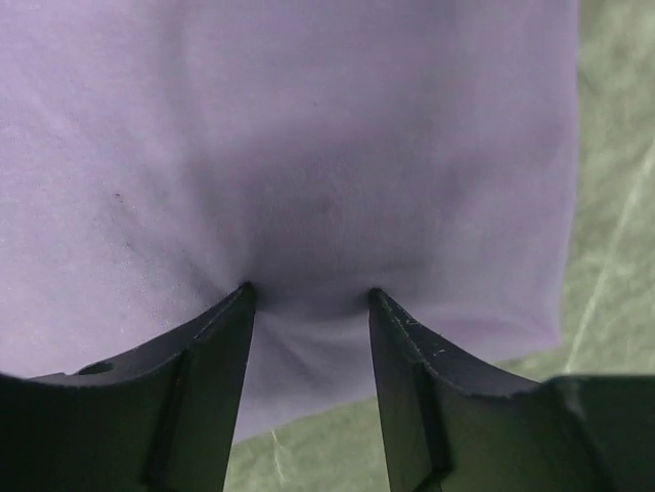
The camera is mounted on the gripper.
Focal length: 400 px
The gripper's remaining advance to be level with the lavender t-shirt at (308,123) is 0.04 m.
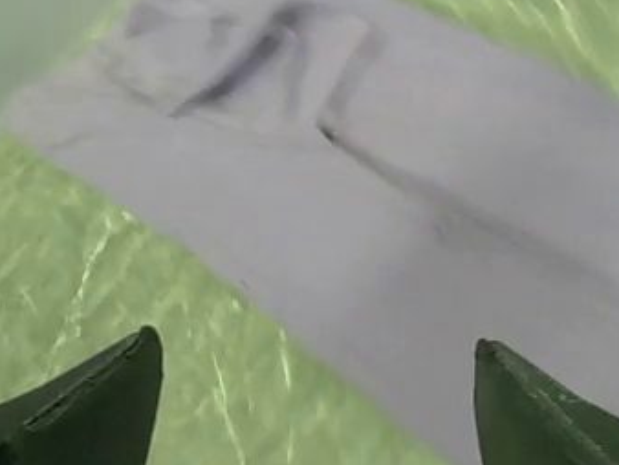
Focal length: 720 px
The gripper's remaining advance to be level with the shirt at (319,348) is 0.16 m.
